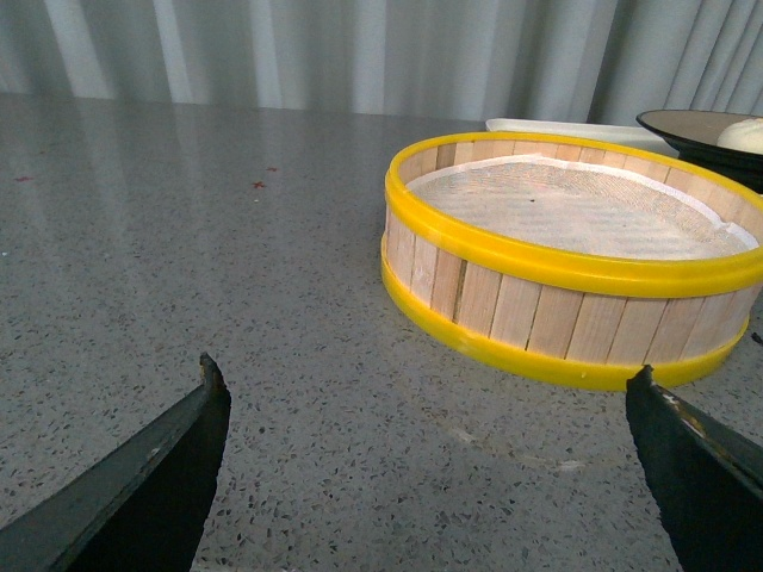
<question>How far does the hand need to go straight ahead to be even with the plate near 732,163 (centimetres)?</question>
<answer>29</answer>
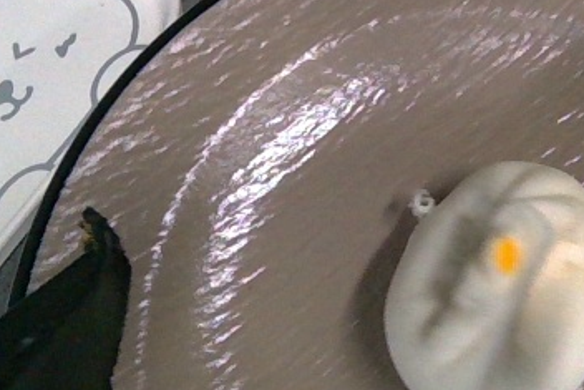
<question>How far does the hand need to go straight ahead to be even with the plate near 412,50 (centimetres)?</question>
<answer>10</answer>
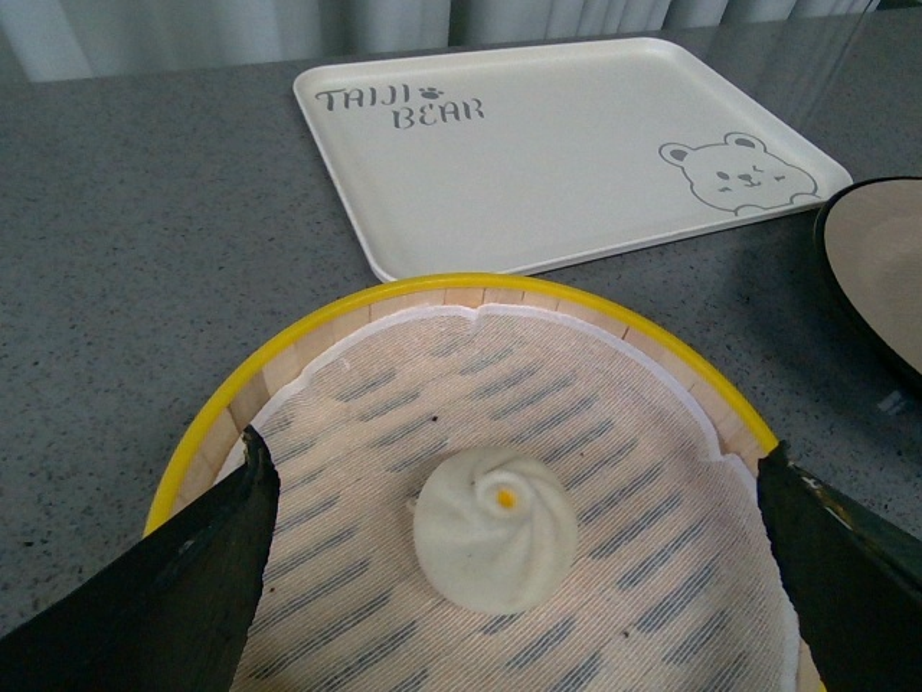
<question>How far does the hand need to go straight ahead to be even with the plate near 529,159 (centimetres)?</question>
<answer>37</answer>
